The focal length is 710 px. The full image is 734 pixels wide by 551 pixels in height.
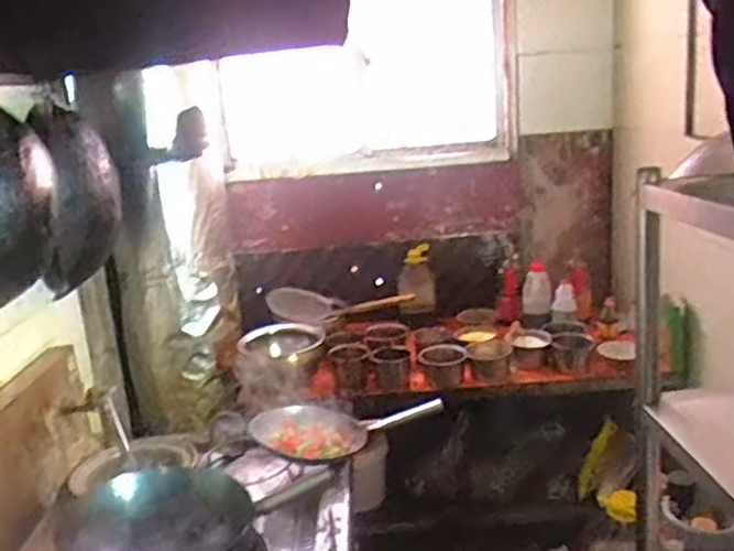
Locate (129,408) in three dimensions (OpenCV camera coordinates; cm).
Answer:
(-82.4, 46.0, 247.3)

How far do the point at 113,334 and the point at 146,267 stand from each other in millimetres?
294

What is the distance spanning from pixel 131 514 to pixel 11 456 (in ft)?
1.16

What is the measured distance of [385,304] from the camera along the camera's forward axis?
2.55m

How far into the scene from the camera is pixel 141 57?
6.958ft

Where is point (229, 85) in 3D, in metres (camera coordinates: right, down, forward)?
(-0.489, -0.675, 2.537)

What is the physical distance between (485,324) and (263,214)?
2.972 feet

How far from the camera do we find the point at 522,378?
2.27 meters

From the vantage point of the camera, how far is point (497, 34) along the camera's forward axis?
8.077 feet

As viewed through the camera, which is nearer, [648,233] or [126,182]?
[648,233]

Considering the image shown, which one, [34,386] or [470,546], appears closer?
[34,386]

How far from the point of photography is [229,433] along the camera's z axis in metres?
1.90

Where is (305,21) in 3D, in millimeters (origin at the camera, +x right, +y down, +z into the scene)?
(-163, -672, 1888)

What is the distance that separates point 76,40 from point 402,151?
112.6 centimetres

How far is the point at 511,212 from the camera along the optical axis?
2.56 m

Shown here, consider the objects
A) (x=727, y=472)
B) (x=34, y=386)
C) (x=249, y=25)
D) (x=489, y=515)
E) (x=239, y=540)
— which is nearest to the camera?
(x=727, y=472)

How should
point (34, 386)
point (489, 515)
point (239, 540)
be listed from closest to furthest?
point (239, 540), point (34, 386), point (489, 515)

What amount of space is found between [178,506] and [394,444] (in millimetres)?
1054

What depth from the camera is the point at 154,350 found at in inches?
93.47

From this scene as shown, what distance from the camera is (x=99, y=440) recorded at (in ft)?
6.50

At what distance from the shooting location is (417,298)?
2611mm

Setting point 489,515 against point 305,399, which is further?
point 489,515

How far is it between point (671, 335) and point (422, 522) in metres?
1.04
